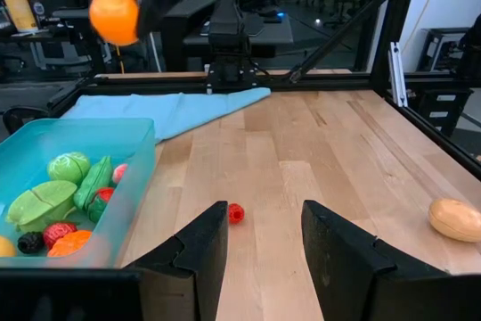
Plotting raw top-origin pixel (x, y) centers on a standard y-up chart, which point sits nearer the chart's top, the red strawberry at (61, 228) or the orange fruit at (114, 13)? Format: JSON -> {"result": "the red strawberry"}
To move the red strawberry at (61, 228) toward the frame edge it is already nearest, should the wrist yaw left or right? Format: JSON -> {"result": "right"}
